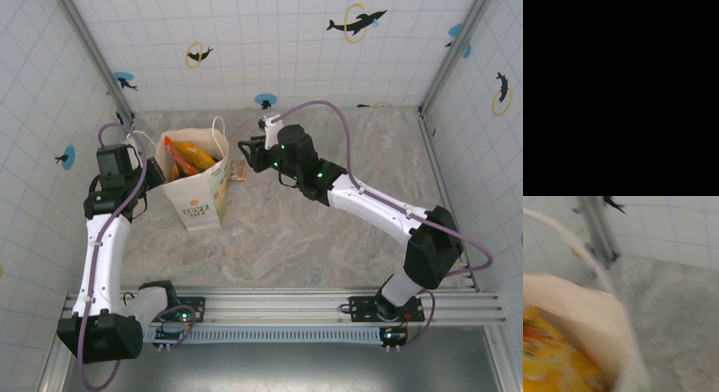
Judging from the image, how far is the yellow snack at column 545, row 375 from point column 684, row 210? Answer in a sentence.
The vector from the yellow snack at column 545, row 375 to point column 684, row 210 has a length of 470 millimetres.

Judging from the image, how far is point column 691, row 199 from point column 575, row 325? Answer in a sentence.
The vector from point column 691, row 199 to point column 575, row 325 has a length of 380 millimetres.

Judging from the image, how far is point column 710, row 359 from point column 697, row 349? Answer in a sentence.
The vector from point column 710, row 359 to point column 697, row 349 has a length of 28 millimetres.

